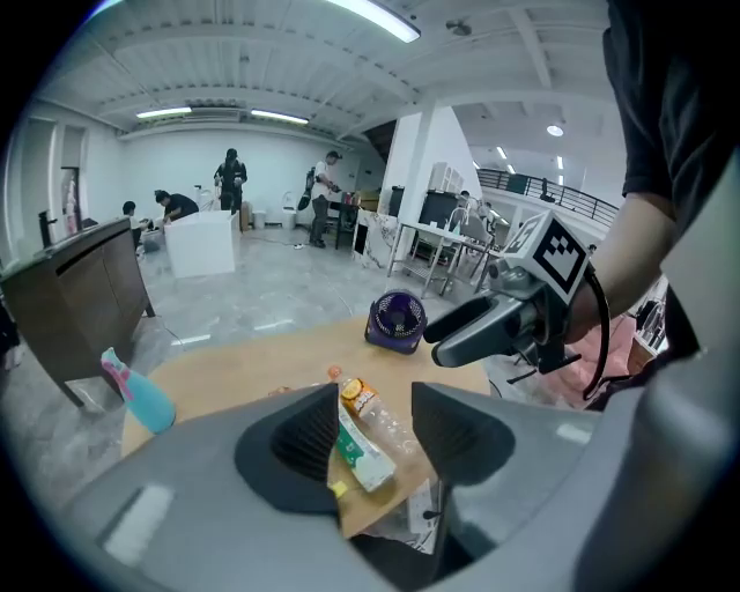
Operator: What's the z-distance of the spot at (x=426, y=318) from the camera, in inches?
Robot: 17.7
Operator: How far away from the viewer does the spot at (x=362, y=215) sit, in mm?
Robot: 2386
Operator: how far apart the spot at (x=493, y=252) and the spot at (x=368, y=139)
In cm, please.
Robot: 418.1
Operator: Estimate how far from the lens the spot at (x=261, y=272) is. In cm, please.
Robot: 175.5
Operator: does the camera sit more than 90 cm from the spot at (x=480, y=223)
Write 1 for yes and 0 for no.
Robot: 1
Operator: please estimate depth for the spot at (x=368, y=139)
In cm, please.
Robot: 334.3
